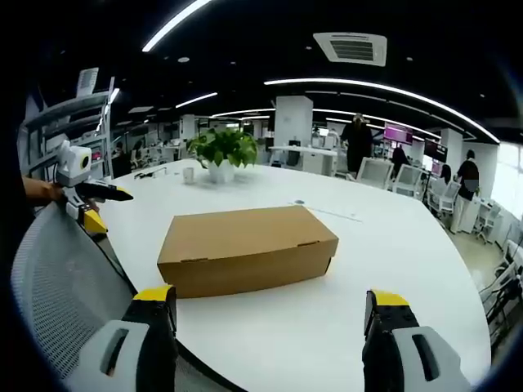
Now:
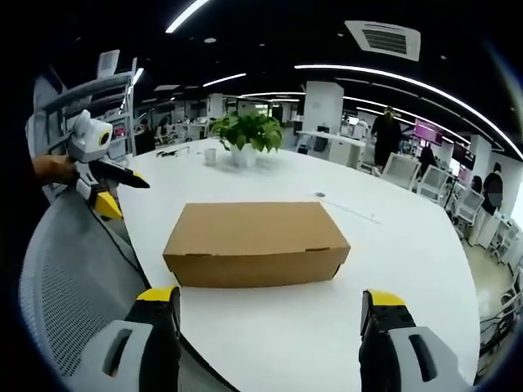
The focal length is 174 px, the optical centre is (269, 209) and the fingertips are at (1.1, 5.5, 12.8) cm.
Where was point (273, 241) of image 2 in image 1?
[264, 241]
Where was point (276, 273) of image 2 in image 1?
[270, 274]
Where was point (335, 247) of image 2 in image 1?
[324, 240]
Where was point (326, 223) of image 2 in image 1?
[311, 221]
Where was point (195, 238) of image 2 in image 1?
[188, 246]
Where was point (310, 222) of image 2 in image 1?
[295, 222]
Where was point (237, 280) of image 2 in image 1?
[232, 284]
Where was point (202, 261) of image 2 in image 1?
[198, 267]
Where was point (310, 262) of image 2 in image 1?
[303, 258]
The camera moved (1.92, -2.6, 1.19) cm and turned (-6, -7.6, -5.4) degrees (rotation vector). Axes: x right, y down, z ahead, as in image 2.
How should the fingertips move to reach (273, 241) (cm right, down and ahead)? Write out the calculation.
Same point in image 1: (264, 241)
Lens distortion: small
With the camera's turn undone = (264, 241) rotated by (6, 7.6, 5.4) degrees = (285, 223)
Disparity in y = 223 − 241 = -18 px
Pixels from centre = 223 − 209 = 14 px
Depth = (focal length × move down − pixels from centre × move ahead) / disparity = (174 × (-2.6) − 14 × 1.19) / (-18) = (-452.4 − 16.66) / (-18) = -469.06 / (-18) = 26.1 cm
Right of the camera = (x − centre x) × depth / focal length = (273 − 269) × 26.1 / 174 = 0.6 cm
Down from the camera = (y − centre y) × depth / focal length = (241 − 209) × 26.1 / 174 = 4.8 cm
Offset = (right, down, depth) − fingertips = (0.6, 4.8, 26.1) − (1.1, 5.5, 12.8) = (-0.5, -0.7, 13.3) cm
Between the fingers? no
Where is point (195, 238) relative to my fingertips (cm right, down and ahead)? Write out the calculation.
Same point in image 1: (188, 246)
Lens distortion: too large to triangulate
Depth by eye ≈ 25.4 cm
Right of the camera ≈ -11.6 cm
Down from the camera ≈ 4.6 cm
Offset = (right, down, depth) − fingertips = (-11.6, 4.6, 25.4) − (1.1, 5.5, 12.8) = (-12.7, -0.9, 12.6) cm
Between the fingers? no
